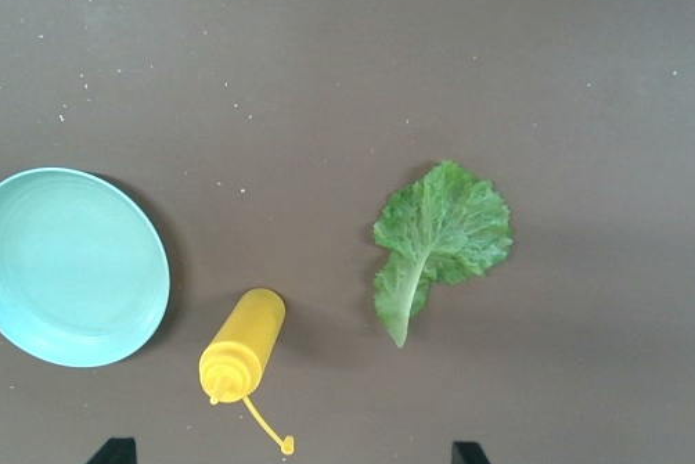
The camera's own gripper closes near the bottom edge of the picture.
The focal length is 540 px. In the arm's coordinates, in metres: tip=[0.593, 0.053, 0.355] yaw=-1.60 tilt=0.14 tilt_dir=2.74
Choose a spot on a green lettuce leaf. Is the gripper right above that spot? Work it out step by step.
Green lettuce leaf: pixel (443, 227)
Where the gripper would land: (338, 230)
Offset right in the image ~ 0.096 m
Offset up in the image ~ 0.007 m
Image right, in the arm's axes = (cos(yaw), sin(yaw)) = (cos(-1.60), sin(-1.60)) = (-0.029, -1.000)
Image up, in the arm's axes = (-sin(yaw), cos(yaw)) = (1.000, -0.029)
Move = offset right * image right + offset up * image up = 0.096 * (-0.029, -1.000) + 0.007 * (1.000, -0.029) = (0.004, -0.096) m
New position = tip + move = (0.593, 0.053) + (0.004, -0.096) = (0.597, -0.043) m
Length of the move = sqrt(0.004**2 + (-0.096)**2) = 0.096 m
Lined up (within 0.02 m)? 0.096 >= 0.02, so no
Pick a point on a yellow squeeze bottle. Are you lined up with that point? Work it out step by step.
Yellow squeeze bottle: pixel (234, 360)
Where the gripper would land: (338, 230)
Offset right in the image ~ -0.071 m
Offset up in the image ~ -0.068 m
Image right, in the arm's axes = (cos(yaw), sin(yaw)) = (cos(-1.60), sin(-1.60)) = (-0.029, -1.000)
Image up, in the arm's axes = (-sin(yaw), cos(yaw)) = (1.000, -0.029)
Move = offset right * image right + offset up * image up = -0.071 * (-0.029, -1.000) + (-0.068) * (1.000, -0.029) = (-0.066, 0.073) m
New position = tip + move = (0.593, 0.053) + (-0.066, 0.073) = (0.527, 0.126) m
Length of the move = sqrt((-0.066)**2 + 0.073**2) = 0.098 m
Lined up (within 0.02 m)? 0.098 >= 0.02, so no
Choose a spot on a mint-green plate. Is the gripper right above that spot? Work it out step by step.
Mint-green plate: pixel (64, 256)
Where the gripper would land: (338, 230)
Offset right in the image ~ -0.268 m
Offset up in the image ~ -0.025 m
Image right, in the arm's axes = (cos(yaw), sin(yaw)) = (cos(-1.60), sin(-1.60)) = (-0.029, -1.000)
Image up, in the arm's axes = (-sin(yaw), cos(yaw)) = (1.000, -0.029)
Move = offset right * image right + offset up * image up = -0.268 * (-0.029, -1.000) + (-0.025) * (1.000, -0.029) = (-0.017, 0.269) m
New position = tip + move = (0.593, 0.053) + (-0.017, 0.269) = (0.576, 0.322) m
Length of the move = sqrt((-0.017)**2 + 0.269**2) = 0.270 m
Lined up (within 0.02 m)? 0.270 >= 0.02, so no
